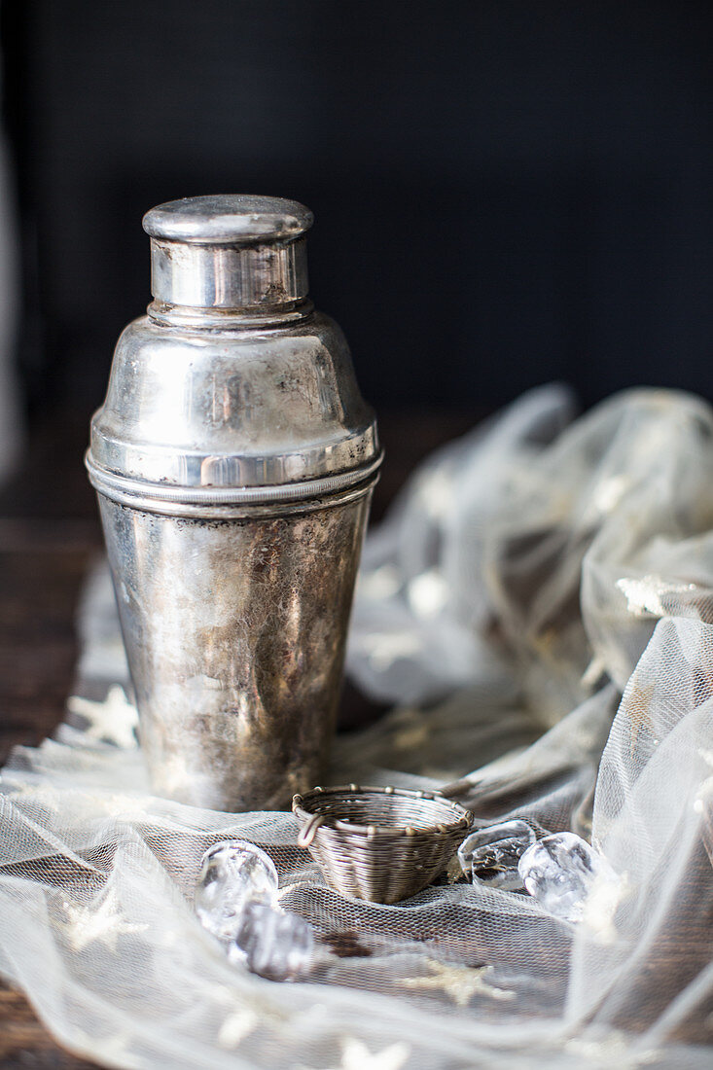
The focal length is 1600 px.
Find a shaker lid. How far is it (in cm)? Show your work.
Pixel: (231, 373)
Edge pixels: (231, 196), (231, 507)
Size in pixels = 507 − 196 = 311 px
Physical size ≈ 10.4 cm
Distance = focal length × physical size ÷ size in pixels = 1600 × 10.4 ÷ 311 = 53.5 cm
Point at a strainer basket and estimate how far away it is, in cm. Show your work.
Pixel: (380, 838)
Edge pixels: (301, 832), (459, 842)
Size in pixels = √((459 − 301)² + (842 − 832)²) = 158 px
Physical size ≈ 5.2 cm
Distance = focal length × physical size ÷ size in pixels = 1600 × 5.2 ÷ 158 = 52.7 cm
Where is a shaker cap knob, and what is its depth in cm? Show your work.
Pixel: (230, 254)
Edge pixels: (152, 254), (306, 256)
Size in pixels = √((306 − 152)² + (256 − 254)²) = 154 px
Physical size ≈ 5.1 cm
Distance = focal length × physical size ÷ size in pixels = 1600 × 5.1 ÷ 154 = 53.0 cm
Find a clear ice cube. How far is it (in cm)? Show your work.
Pixel: (232, 885)
Edge pixels: (209, 931), (254, 844)
Size in pixels = √((254 − 209)² + (931 − 844)²) = 98 px
Physical size ≈ 3.2 cm
Distance = focal length × physical size ÷ size in pixels = 1600 × 3.2 ÷ 98 = 52.2 cm
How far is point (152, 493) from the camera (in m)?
0.54
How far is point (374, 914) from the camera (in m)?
0.52
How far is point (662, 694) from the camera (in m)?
0.55
